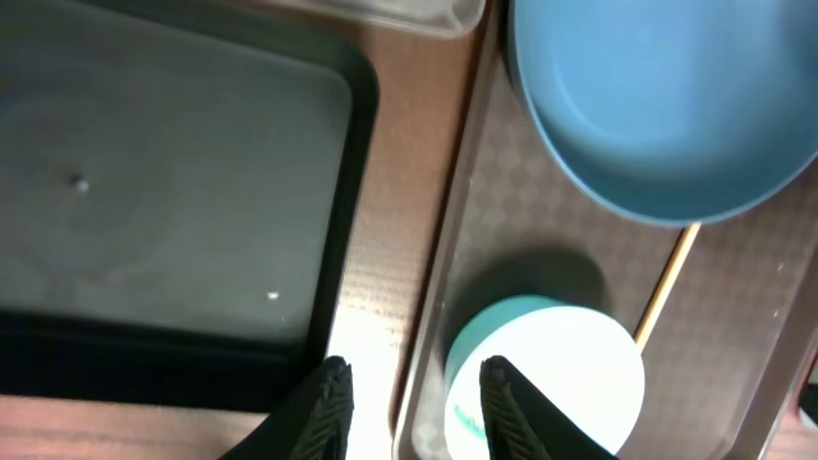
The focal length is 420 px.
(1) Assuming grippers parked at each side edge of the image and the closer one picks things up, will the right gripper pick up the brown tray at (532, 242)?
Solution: yes
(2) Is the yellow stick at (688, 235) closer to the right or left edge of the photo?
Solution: right
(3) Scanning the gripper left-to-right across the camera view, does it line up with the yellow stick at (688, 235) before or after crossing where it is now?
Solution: after
